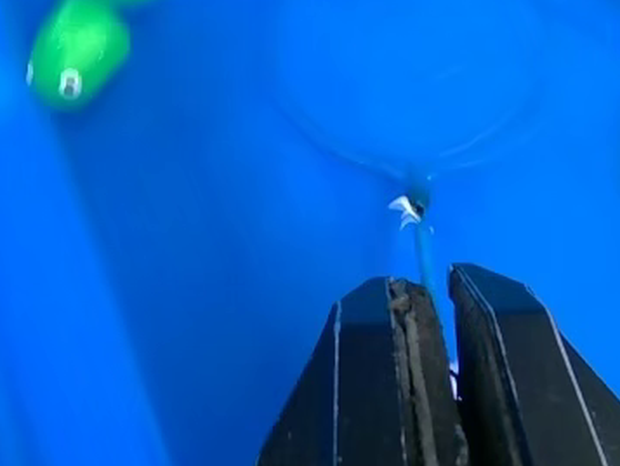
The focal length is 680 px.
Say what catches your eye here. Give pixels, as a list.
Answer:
- net [408, 70]

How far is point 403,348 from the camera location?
73 millimetres

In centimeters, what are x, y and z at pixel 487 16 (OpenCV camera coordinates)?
(4.3, -5.2, 16.1)

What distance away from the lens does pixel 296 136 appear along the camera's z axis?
15.0cm

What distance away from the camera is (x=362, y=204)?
14.6 centimetres

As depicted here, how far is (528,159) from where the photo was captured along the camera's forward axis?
0.15 m

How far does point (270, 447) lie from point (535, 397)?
0.03 meters

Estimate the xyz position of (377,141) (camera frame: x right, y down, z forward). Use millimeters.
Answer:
(15, -20, 150)

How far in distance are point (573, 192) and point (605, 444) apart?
0.10 m

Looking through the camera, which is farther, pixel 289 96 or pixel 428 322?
pixel 289 96

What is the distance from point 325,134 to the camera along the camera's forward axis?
0.493 ft

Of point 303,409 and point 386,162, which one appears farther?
point 386,162

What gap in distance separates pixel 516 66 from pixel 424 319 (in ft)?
0.33

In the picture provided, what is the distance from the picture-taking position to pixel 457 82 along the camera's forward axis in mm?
156

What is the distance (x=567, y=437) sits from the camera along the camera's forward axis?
0.194 feet

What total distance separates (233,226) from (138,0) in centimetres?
5.6

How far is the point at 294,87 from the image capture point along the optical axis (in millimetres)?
153
